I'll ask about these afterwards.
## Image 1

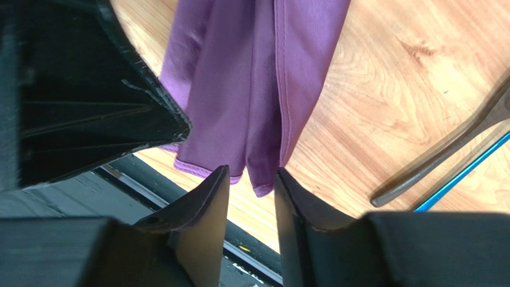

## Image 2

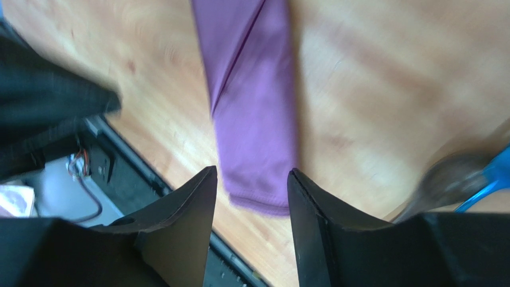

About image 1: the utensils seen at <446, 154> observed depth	19.9 cm
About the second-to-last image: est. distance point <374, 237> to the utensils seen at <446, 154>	21.1 cm
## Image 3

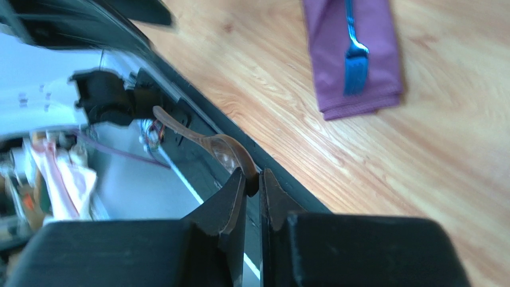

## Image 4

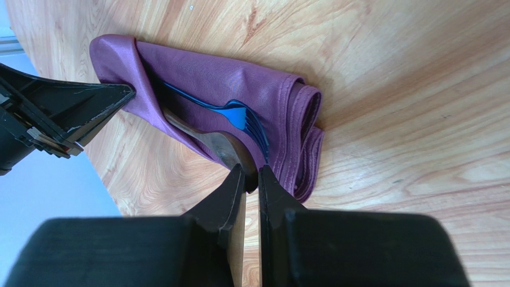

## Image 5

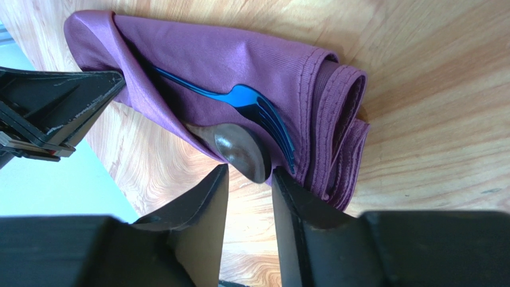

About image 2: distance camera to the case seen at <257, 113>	21.5 cm
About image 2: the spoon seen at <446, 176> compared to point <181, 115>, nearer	The spoon seen at <446, 176>
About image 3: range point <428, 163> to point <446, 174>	1.8 cm
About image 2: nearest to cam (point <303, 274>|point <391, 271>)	Point <391, 271>
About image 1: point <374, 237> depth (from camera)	3.7 cm
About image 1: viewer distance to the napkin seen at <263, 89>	16.4 cm
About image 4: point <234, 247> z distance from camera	8.9 cm
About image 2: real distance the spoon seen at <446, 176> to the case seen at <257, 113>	13.8 cm
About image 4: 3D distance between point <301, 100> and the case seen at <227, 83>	6.0 cm
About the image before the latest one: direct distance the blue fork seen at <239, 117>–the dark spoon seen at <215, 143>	2.7 cm
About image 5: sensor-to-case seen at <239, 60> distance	12.2 cm
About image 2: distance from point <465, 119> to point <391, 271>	16.0 cm
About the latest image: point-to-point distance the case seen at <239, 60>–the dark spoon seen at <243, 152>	4.8 cm
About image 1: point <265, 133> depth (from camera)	16.9 cm
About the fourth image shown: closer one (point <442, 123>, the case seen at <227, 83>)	Point <442, 123>
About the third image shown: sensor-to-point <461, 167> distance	23.1 cm
